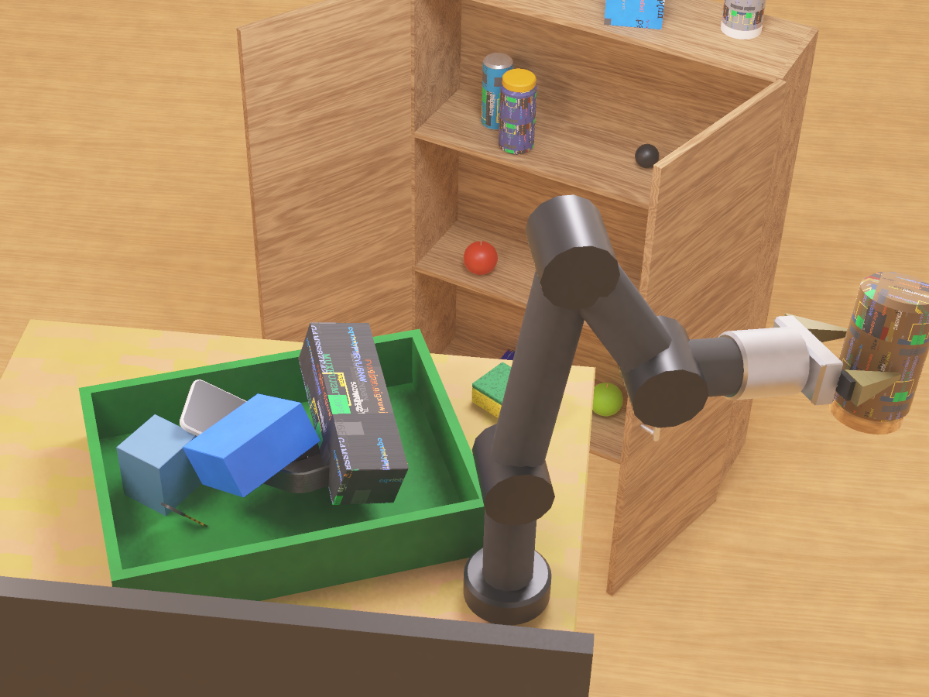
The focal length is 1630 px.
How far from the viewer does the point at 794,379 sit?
1501 millimetres

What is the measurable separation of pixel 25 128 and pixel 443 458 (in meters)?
2.519

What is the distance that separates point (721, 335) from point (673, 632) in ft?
4.736

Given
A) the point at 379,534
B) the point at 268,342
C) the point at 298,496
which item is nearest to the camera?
the point at 379,534

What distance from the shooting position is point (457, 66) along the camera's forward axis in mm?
3007

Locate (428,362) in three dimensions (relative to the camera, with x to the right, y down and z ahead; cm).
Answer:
(-4.2, 1.7, 188.5)

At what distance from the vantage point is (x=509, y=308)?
10.892ft

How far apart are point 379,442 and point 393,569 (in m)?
0.136

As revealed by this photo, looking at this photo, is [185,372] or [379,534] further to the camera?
[185,372]

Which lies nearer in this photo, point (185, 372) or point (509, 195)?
point (185, 372)

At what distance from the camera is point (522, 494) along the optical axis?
5.144ft

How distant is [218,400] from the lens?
181.8 cm

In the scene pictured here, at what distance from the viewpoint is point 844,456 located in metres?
3.201

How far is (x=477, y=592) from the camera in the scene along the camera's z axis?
65.89 inches

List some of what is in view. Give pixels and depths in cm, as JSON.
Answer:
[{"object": "jar", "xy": [886, 347], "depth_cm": 152.7}, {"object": "block", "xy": [157, 465], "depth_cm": 174.6}]

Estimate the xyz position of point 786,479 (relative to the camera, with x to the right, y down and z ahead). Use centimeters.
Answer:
(62.3, 25.4, 314.9)

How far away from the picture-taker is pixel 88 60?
14.099 feet

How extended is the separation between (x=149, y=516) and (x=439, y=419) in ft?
1.115
